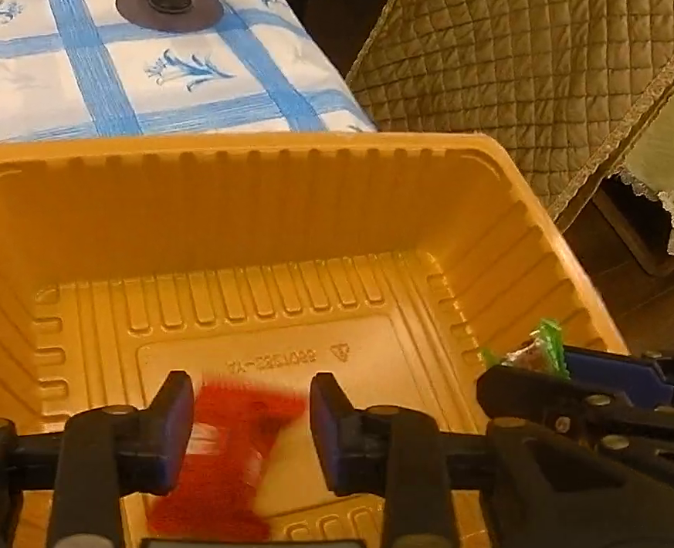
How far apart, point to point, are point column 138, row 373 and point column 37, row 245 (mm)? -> Straight line: 71 mm.
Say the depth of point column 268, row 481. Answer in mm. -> 226 mm.
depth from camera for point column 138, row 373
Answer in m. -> 0.235 m from the camera.
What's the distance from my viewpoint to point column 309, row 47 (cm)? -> 44.3 cm, roughly.
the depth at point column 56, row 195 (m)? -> It's 0.217 m away.
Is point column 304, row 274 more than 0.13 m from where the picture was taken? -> yes
